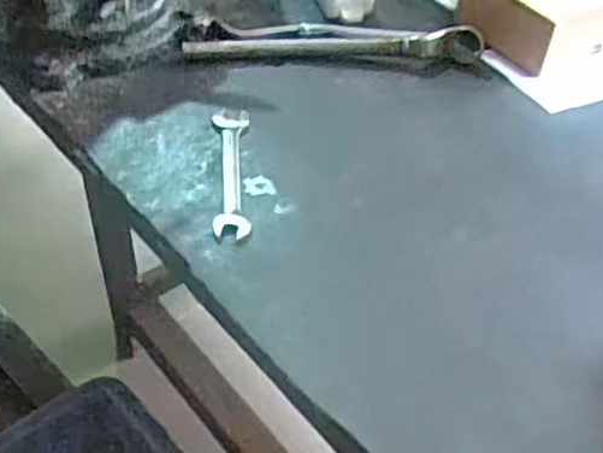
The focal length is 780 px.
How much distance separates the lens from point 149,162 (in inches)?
24.48

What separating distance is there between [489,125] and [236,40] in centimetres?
24.9

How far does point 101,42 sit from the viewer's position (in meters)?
0.692

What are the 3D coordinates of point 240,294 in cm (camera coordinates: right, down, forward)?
(-4.2, 4.7, 53.8)

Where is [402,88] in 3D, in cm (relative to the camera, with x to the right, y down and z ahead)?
(9.2, -12.5, 70.2)

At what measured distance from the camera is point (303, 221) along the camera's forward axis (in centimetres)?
58.5

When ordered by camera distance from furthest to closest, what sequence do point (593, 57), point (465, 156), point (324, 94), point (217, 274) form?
point (593, 57)
point (324, 94)
point (465, 156)
point (217, 274)

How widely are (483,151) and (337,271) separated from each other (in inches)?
7.04

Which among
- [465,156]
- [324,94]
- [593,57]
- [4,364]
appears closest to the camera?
[465,156]

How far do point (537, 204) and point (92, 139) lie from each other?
36.1 centimetres

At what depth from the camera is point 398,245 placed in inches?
22.12

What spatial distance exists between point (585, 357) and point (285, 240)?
223mm

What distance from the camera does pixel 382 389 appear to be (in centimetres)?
48.3

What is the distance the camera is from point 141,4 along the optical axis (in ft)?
2.343

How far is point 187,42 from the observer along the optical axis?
0.722 metres

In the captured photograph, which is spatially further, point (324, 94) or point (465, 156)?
point (324, 94)

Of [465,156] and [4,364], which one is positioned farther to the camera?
[4,364]

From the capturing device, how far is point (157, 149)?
24.95 inches

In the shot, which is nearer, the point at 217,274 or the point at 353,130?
the point at 217,274

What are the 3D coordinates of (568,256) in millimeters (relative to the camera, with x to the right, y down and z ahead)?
(195, 22, 560)

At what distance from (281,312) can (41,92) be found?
315 mm

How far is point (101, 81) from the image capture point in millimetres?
693

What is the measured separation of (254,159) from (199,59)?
0.145 metres
